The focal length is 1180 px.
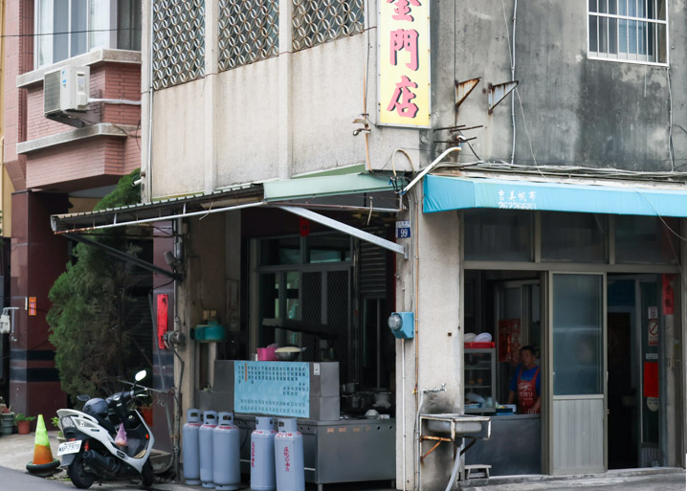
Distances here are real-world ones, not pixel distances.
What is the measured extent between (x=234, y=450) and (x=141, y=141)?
5.53m

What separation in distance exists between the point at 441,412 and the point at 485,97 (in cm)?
372

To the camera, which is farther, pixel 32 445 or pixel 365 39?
pixel 32 445

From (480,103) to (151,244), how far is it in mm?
9839

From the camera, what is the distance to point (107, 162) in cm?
1913

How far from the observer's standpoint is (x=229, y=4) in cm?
1617

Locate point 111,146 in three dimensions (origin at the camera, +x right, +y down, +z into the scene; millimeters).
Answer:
(-3777, -1604, 19156)

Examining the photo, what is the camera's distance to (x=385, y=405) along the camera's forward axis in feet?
50.1

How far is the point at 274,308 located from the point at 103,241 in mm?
2860

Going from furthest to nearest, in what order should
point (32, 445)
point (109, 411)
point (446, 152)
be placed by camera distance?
1. point (32, 445)
2. point (109, 411)
3. point (446, 152)

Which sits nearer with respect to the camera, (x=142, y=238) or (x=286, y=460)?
(x=286, y=460)

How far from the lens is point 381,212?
1459 centimetres

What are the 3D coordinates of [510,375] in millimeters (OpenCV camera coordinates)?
(2109, 1643, 14852)

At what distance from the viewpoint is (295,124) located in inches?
586

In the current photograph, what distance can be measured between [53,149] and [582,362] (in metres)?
10.4

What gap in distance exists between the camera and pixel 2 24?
2365 centimetres

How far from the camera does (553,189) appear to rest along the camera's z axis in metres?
12.9

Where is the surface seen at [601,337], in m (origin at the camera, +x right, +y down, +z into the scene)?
(3.27, 1.16, 14.89)

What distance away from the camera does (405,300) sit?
13.3m

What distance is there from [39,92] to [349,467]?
1001 centimetres

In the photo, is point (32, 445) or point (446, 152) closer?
point (446, 152)

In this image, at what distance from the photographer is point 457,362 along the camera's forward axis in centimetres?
1353

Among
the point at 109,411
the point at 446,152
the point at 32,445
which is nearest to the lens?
the point at 446,152
